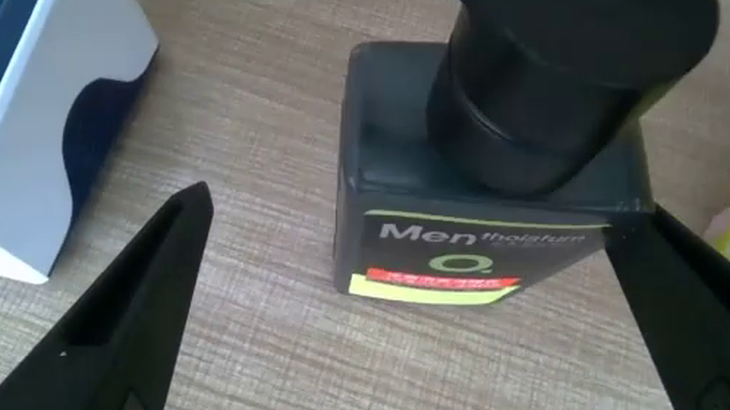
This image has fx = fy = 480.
The vector from the dark grey bottle at (493, 236) to the point at (12, 95) has a length of 5.2 in.
Of the pair the point at (302, 128) and the point at (49, 391), the one farther out is the point at (302, 128).
Judging by eye, the dark grey bottle at (493, 236) is 3.7 in from the camera.
The scene depth at the point at (104, 350) is 2.8 in.
